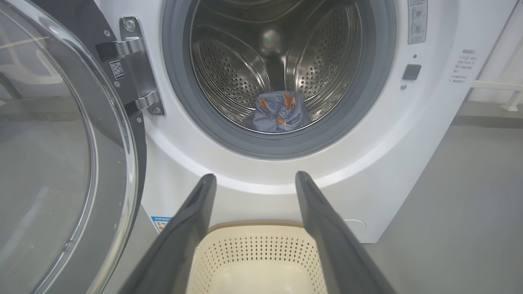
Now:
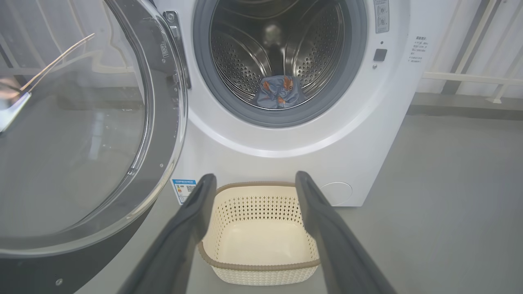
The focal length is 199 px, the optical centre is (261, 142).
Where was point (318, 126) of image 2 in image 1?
[327, 157]
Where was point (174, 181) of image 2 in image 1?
[153, 218]
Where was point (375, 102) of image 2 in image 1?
[401, 130]
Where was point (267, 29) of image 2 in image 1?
[265, 35]
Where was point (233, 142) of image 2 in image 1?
[222, 176]
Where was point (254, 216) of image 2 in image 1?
[249, 257]
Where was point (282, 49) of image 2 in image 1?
[282, 57]
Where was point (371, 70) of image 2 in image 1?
[399, 91]
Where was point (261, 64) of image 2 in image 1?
[258, 75]
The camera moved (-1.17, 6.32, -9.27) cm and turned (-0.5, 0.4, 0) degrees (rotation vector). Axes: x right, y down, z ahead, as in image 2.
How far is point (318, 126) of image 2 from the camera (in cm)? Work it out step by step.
In image 1: (327, 157)
Lens distortion: small
Without the rotation = (327, 157) rotated by (0.5, -0.4, 0) degrees = (325, 155)
Disparity in y = 155 - 126 = 29 px
Pixels from centre = 155 - 142 = 13 px
Depth = (focal length · move down - pixels from centre · move ahead) / disparity = (199 · 6.32 - 13 · (-9.27)) / 29 = (1257.68 - (-120.51)) / 29 = 1378.19 / 29 = 47.5 cm
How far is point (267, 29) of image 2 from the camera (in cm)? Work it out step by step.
In image 1: (265, 35)
Lens distortion: small
Without the rotation = (265, 35) rotated by (0.5, -0.4, 0) degrees = (264, 33)
Disparity in y = 33 - 29 = 4 px, too small to triangulate
Depth by eye ≈ 63.7 cm
